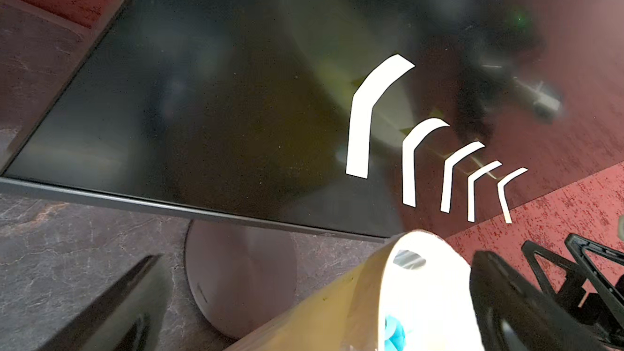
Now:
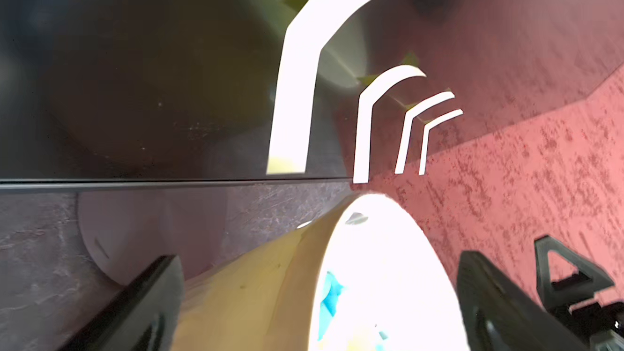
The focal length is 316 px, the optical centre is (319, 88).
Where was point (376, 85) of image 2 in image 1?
[414, 135]
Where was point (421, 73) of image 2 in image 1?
[447, 124]
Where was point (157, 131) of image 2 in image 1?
[273, 168]
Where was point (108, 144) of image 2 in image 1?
[244, 177]
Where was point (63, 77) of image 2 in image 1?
[243, 128]
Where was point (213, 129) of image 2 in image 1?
[305, 168]
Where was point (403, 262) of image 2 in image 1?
[465, 311]
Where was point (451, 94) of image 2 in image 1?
[481, 144]
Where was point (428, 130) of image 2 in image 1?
[474, 181]
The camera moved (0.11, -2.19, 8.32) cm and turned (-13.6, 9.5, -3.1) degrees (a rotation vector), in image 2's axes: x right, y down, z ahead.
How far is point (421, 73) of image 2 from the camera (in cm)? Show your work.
Same point in image 1: (447, 124)
Lens distortion: small
Corrected for the turn = (447, 124) rotated by (13.6, -9.5, 3.1) degrees = (389, 54)
Shift in x = 389 − 421 = -32 px
Pixels from centre = 389 − 319 = 70 px
Depth = (focal length × move right − pixels from centre × move ahead) / shift = (316 × 0.11 − 70 × 8.32) / (-32) = (34.76 − 582.4) / (-32) = -547.64 / (-32) = 17.1 cm
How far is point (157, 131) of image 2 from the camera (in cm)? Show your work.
Same point in image 1: (273, 168)
Lens distortion: small
Corrected for the turn = (273, 168) rotated by (13.6, -9.5, 3.1) degrees = (217, 89)
Shift in x = 217 − 157 = 60 px
Pixels from centre = 217 − 319 = -102 px
Depth = (focal length × move right − pixels from centre × move ahead) / shift = (316 × 0.11 − (-102) × 8.32) / 60 = (34.76 − (-848.64)) / 60 = 883.4 / 60 = 14.7 cm
